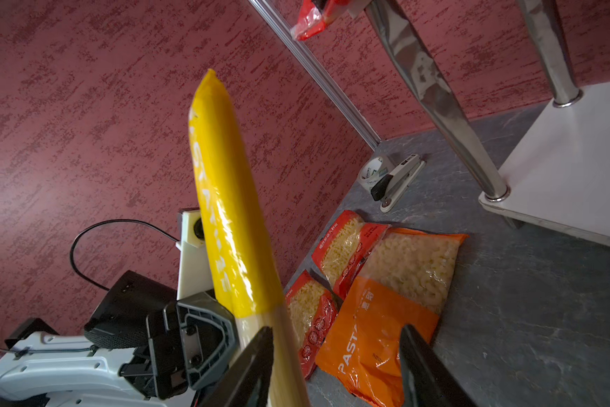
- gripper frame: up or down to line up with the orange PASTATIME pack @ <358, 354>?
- down
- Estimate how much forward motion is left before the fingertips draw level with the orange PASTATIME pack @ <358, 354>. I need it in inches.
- 6.2 in
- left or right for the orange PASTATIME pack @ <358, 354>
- right
